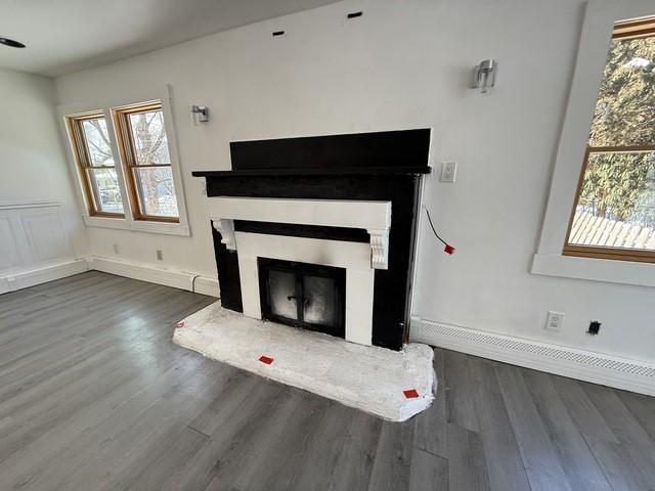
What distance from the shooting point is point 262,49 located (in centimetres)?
211

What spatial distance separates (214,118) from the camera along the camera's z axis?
7.97ft

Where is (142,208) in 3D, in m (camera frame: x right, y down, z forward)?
(-2.27, -0.46, 3.27)

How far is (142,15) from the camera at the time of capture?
1964mm

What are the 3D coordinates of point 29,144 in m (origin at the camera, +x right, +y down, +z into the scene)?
(-3.57, -1.20, 3.17)

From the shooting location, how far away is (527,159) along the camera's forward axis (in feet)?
5.31

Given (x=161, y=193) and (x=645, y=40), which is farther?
(x=161, y=193)

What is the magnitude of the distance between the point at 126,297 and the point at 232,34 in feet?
9.29

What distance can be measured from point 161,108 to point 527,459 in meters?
3.87

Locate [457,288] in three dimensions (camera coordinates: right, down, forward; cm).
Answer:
(96, 32, 195)

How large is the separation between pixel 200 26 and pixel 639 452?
12.5ft

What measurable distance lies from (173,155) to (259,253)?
1510mm

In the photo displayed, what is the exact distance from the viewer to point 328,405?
1.55m

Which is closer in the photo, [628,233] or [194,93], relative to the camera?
[628,233]

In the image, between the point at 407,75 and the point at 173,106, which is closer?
the point at 407,75

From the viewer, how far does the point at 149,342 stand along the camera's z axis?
7.00 ft

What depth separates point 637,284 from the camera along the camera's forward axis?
1.54 metres

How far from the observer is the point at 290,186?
1.87m

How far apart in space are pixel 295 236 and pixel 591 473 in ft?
6.43

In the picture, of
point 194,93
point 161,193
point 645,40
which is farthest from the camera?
point 161,193

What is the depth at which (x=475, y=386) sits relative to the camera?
5.51ft

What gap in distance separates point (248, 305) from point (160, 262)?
1.69 m

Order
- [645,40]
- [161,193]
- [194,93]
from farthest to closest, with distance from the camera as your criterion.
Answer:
1. [161,193]
2. [194,93]
3. [645,40]
